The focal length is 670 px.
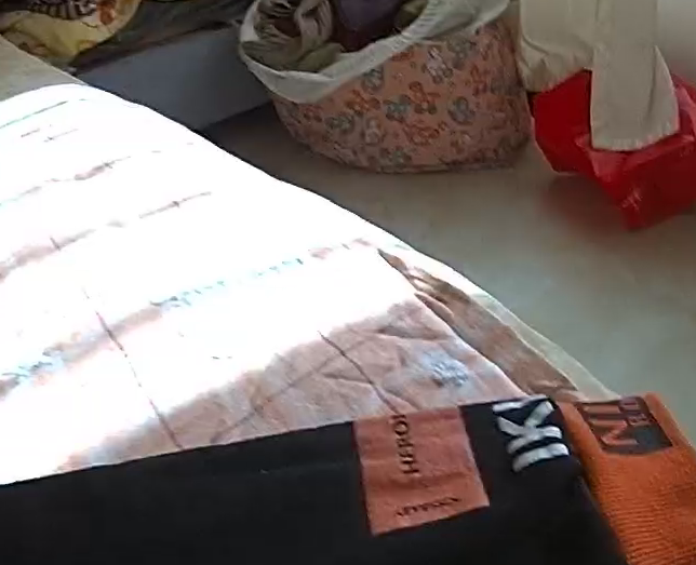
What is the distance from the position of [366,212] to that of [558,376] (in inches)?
41.25

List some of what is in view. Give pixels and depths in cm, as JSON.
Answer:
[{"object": "orange cuff", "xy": [664, 511], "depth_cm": 18.5}]

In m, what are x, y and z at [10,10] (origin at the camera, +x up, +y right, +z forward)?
(0.664, -0.727, 1.299)

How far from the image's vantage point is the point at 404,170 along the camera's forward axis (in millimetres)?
1382

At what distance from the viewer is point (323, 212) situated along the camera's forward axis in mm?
391

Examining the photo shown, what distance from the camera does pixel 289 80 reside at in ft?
4.190

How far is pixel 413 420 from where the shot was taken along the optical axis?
236 mm

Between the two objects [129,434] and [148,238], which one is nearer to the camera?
[129,434]

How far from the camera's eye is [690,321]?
3.347 feet

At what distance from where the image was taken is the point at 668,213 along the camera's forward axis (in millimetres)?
1222

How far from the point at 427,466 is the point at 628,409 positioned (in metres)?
0.079

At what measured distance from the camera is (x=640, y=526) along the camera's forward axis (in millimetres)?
181

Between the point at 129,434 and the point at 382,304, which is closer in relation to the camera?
the point at 129,434

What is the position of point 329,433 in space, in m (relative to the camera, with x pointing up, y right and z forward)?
(-0.054, -0.006, 0.235)

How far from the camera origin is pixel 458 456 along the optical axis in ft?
0.725

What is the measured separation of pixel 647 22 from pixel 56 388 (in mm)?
1185

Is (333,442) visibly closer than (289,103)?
Yes

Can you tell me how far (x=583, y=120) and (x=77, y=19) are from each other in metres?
1.051
